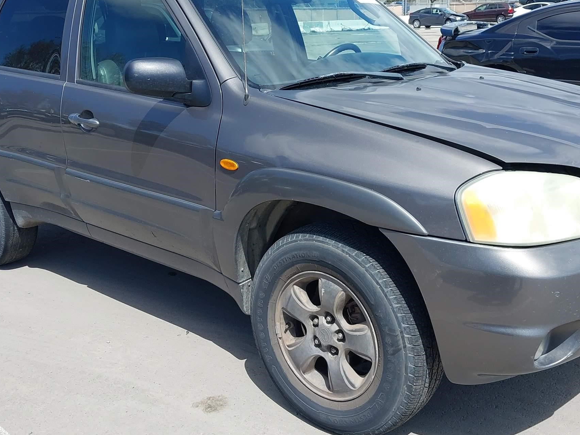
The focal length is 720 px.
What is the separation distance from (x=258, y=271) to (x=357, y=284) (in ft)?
1.78

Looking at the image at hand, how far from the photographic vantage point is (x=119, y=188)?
363 cm

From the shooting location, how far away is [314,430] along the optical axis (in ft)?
10.0

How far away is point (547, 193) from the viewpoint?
246 cm

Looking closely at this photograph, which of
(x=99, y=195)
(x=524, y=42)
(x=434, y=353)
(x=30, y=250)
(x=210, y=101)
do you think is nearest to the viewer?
(x=434, y=353)

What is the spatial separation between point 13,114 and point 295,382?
2.39 m

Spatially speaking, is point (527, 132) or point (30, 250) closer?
point (527, 132)

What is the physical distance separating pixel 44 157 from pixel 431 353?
2.51 meters

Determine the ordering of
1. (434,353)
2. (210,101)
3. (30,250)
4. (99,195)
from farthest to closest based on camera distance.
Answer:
(30,250) → (99,195) → (210,101) → (434,353)

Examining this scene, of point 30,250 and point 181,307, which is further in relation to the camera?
point 30,250

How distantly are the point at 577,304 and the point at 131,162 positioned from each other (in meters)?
2.12

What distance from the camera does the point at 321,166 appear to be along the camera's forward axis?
2733 millimetres

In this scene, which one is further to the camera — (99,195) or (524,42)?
(524,42)

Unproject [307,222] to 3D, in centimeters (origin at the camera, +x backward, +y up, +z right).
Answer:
(-321, -2, 8)

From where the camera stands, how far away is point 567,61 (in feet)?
26.4

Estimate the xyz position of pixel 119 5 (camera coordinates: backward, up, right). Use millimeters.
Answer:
(-3727, 1095, -883)

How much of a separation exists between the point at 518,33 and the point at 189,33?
6.22 meters

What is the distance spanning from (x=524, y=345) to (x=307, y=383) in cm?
95

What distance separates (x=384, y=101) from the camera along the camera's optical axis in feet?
9.76

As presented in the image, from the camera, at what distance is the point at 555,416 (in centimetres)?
304

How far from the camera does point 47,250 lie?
544cm

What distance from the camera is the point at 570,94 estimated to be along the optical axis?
11.3 feet

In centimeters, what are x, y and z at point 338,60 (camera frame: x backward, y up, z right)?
(-352, 77, 24)
